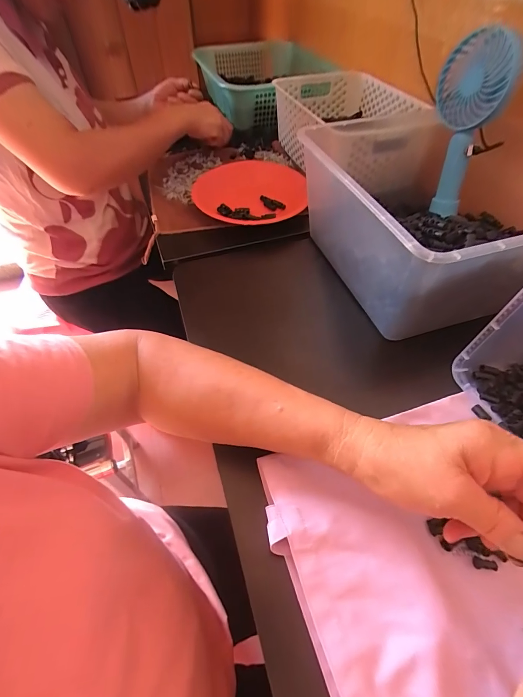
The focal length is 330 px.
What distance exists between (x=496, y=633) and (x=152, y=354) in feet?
1.108

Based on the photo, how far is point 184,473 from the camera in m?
1.101

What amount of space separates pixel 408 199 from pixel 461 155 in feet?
0.537

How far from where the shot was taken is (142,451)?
1090 millimetres

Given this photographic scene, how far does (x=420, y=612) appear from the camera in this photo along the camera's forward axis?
228mm

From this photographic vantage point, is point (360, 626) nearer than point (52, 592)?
No

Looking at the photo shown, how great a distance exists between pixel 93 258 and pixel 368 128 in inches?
22.14

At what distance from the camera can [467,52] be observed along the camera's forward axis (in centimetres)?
44.1

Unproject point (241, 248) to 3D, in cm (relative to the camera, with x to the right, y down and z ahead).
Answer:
(-3.2, -15.8, 53.1)

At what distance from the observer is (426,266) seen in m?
0.297

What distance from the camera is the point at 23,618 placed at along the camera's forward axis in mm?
175

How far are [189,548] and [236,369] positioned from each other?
26.6cm

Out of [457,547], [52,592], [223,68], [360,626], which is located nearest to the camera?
[52,592]

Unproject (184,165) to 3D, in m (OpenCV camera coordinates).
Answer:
(-0.153, -0.362, 0.670)

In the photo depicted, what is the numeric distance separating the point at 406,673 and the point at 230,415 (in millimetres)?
203

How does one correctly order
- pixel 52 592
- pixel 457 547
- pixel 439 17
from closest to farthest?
1. pixel 52 592
2. pixel 457 547
3. pixel 439 17

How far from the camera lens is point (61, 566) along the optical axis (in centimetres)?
20.3

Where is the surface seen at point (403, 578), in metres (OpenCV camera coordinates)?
(0.103, 0.167, 0.240)

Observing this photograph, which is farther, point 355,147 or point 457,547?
point 355,147

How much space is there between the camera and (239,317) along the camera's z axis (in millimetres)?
549

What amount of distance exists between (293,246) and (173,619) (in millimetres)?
474

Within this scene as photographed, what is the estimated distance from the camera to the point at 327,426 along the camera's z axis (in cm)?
24.2
